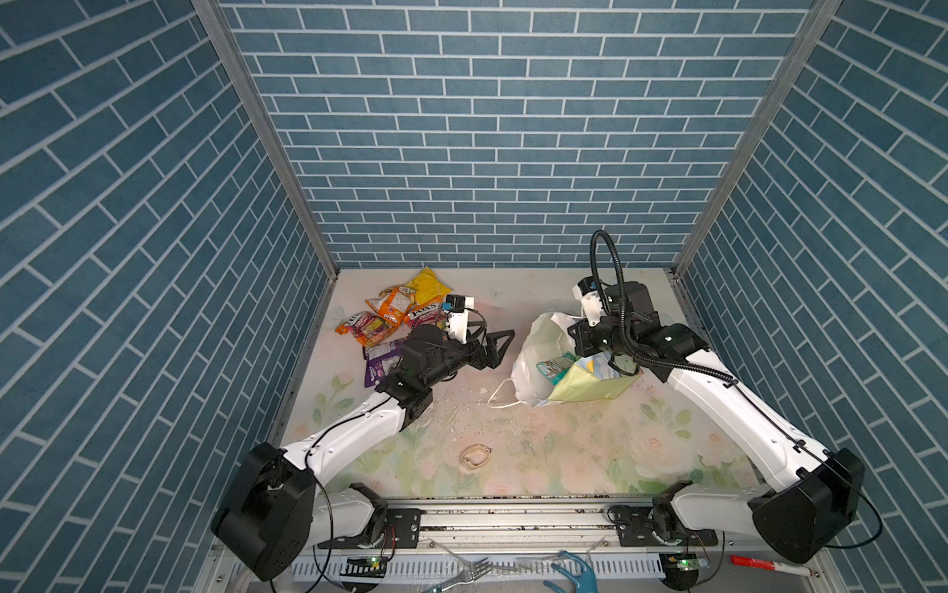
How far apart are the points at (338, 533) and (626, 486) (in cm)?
59.2
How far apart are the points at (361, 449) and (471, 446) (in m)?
0.375
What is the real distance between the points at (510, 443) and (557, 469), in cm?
12.1
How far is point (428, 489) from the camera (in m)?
0.809
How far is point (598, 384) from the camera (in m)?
0.771
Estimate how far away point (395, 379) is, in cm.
63.8
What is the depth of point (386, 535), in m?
0.735
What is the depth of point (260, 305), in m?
0.889
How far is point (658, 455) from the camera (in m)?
0.856
